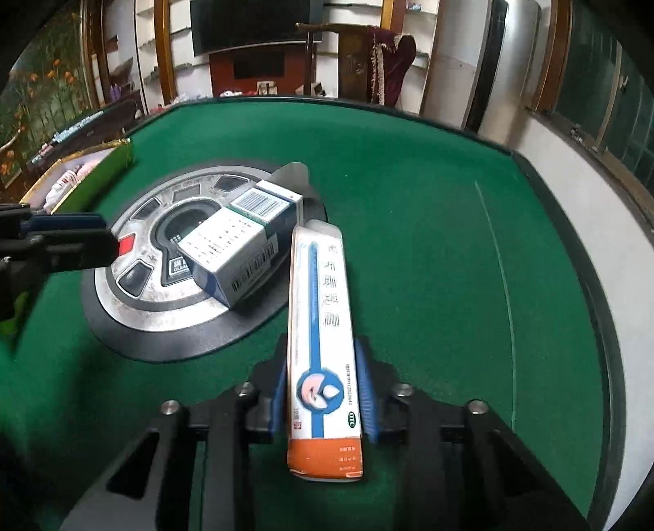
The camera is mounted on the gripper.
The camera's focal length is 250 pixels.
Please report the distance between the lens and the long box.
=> 11.2cm
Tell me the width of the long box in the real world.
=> 3.0cm
